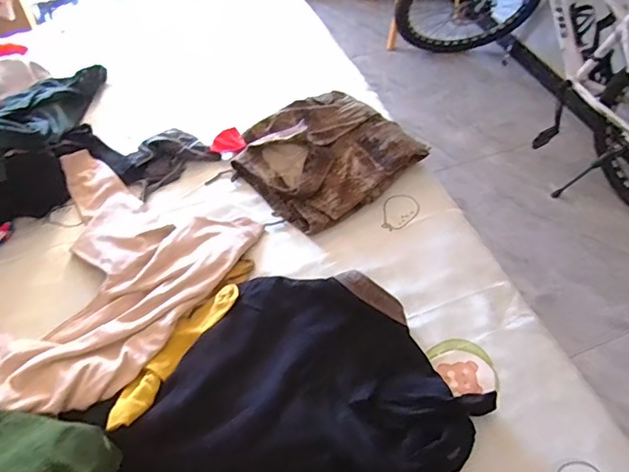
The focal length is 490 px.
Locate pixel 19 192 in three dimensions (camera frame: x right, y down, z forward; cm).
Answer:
(-66.8, -9.7, 110.8)

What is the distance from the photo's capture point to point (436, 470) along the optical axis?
778 mm

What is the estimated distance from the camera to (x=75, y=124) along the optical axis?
128.4cm

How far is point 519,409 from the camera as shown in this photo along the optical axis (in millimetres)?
878

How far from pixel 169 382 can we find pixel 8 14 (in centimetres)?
226.7

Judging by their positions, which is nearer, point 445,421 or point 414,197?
point 445,421

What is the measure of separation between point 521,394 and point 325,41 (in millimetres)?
1231

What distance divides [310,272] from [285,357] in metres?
0.256

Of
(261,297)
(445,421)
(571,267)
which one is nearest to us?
(445,421)

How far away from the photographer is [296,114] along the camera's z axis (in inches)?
47.97

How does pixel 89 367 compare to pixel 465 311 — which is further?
pixel 465 311

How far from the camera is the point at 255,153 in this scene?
1187 mm

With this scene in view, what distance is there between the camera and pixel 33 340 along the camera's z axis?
0.917 meters

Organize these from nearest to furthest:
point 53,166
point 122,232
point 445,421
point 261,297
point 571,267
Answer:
point 445,421 < point 261,297 < point 122,232 < point 53,166 < point 571,267

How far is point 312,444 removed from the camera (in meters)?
0.782

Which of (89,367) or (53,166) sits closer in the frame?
(89,367)

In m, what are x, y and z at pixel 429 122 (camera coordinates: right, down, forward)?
(0.516, -0.508, 2.219)

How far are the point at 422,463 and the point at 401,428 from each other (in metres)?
0.060

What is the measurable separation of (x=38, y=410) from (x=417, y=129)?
6.072ft

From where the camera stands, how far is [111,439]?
2.506 ft

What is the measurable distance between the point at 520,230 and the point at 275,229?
113.5cm

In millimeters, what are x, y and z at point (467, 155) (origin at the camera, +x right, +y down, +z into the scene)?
(653, -345, 2121)

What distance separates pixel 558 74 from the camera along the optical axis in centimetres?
222.8
